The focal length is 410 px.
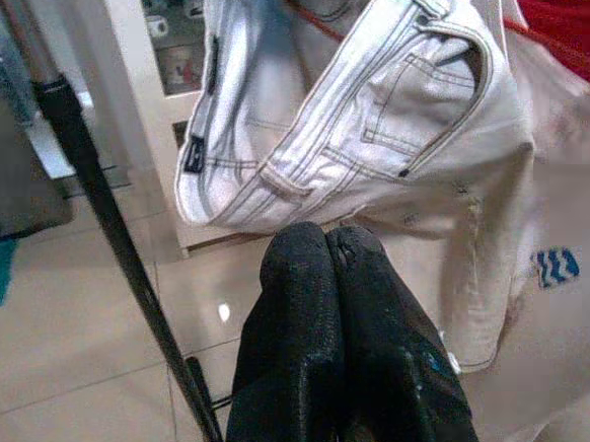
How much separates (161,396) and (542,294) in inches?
28.98

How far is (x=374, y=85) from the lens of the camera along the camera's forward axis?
11.03 inches

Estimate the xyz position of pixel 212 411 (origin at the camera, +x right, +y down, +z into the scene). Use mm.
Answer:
(-163, 373, 809)

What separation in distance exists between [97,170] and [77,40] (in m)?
0.815

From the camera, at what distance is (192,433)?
0.791 metres

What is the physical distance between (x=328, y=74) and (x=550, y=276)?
0.915 feet

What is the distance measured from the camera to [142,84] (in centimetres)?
79.1

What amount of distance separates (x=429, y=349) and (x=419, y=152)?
0.255 m

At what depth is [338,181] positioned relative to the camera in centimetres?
29.6

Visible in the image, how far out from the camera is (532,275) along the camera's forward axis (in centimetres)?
38.8

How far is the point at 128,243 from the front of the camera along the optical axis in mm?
371

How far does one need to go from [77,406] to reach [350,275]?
0.953 meters

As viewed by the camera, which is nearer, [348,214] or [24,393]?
[348,214]

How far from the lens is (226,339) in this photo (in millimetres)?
914

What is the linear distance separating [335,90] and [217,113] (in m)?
0.135

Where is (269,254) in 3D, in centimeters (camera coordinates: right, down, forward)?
(-0.6, 0.7, 8.6)

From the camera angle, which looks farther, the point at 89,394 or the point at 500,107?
the point at 89,394

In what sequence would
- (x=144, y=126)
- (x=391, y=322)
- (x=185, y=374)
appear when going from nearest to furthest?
(x=391, y=322), (x=185, y=374), (x=144, y=126)

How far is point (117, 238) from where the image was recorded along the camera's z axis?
36.3 centimetres

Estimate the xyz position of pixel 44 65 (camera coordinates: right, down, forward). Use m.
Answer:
(-0.166, -0.103, 0.267)

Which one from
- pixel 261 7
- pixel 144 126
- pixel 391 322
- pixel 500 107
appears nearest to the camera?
pixel 391 322

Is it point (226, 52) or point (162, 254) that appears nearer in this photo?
point (226, 52)

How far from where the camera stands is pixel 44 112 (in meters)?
0.282
